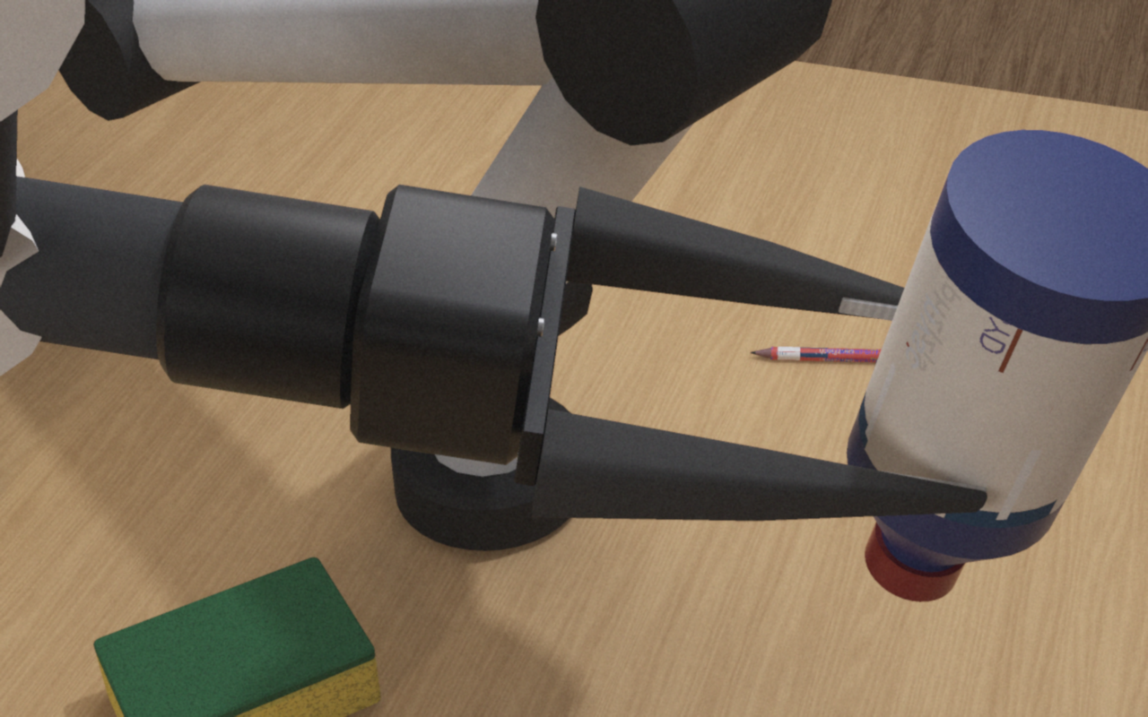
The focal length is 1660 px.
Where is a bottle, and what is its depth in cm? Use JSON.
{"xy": [1006, 349], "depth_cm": 41.2}
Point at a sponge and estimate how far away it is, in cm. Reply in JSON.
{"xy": [246, 653], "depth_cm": 72.1}
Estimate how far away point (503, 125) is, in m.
1.16
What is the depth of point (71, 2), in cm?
27.2
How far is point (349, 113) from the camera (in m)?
1.17
